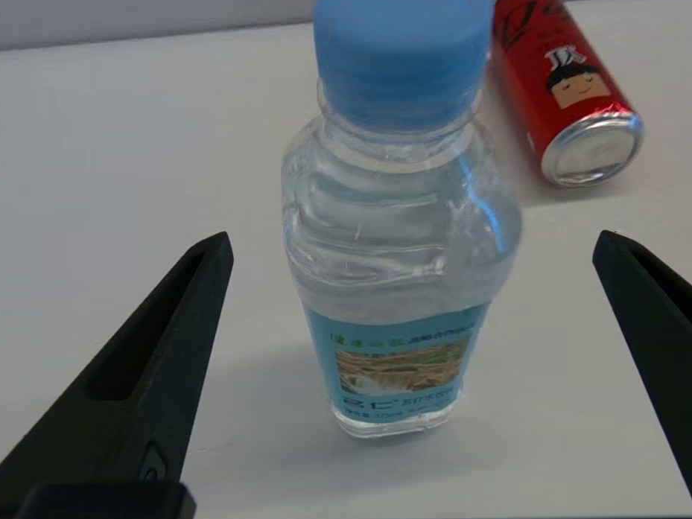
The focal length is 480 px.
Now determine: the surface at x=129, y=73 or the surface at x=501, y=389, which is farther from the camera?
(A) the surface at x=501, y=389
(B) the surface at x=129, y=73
(B) the surface at x=129, y=73
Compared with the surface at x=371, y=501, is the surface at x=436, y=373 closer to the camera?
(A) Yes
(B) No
(A) Yes
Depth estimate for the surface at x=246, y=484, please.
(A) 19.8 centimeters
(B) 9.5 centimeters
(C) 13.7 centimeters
(A) 19.8 centimeters
